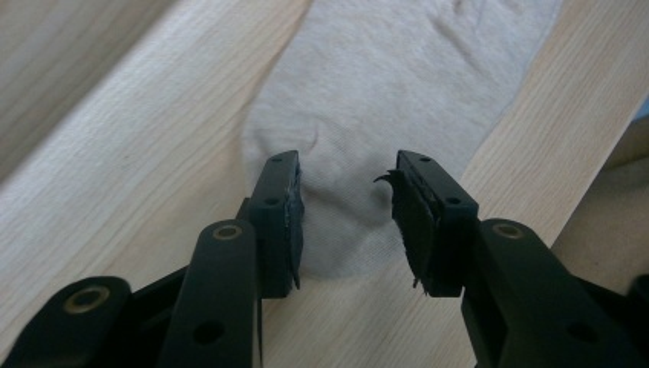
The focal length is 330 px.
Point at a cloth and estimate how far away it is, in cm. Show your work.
Pixel: (397, 74)
Endpoints: (288, 48), (468, 158)
Size in pixels = sqrt((468 - 288)**2 + (158 - 48)**2) = 211 px
Physical size ~ 8.4 cm
Distance = focal length * physical size / size in pixels = 330 * 8.4 / 211 = 13.1 cm
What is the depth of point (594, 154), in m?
0.151
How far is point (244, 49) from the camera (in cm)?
11.7
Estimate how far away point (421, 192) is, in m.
0.085
